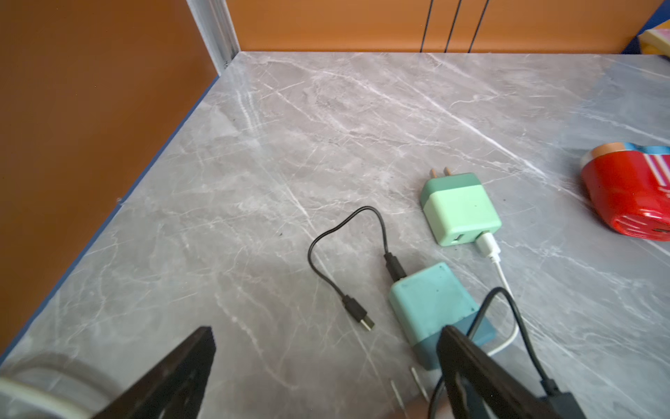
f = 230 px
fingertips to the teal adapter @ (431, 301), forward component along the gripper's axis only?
About 35 millimeters
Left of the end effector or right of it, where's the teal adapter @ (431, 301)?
Right
